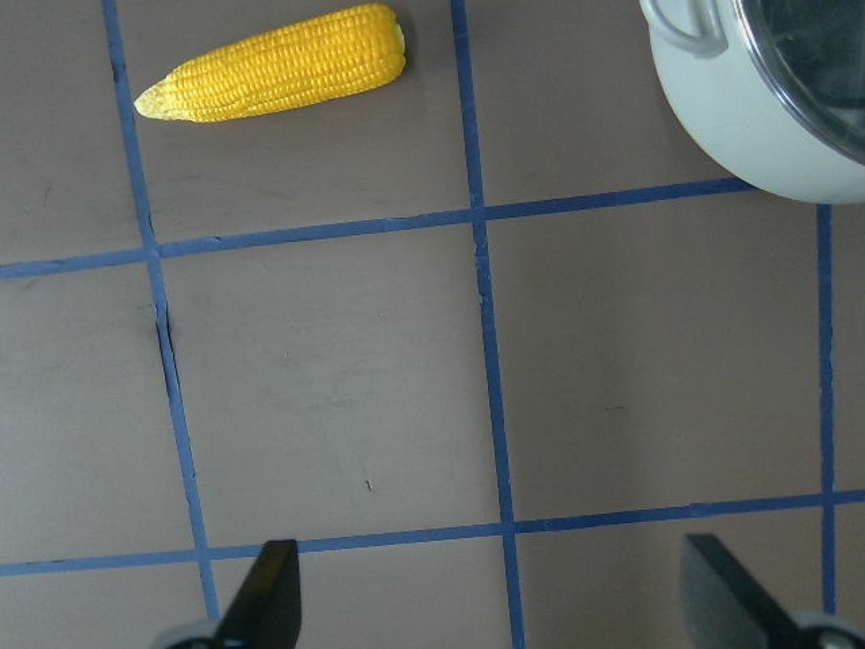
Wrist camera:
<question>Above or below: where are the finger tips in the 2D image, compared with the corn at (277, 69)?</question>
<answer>below</answer>
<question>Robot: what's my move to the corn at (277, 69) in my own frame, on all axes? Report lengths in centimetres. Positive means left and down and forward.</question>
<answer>11.2, -19.4, 25.4</answer>
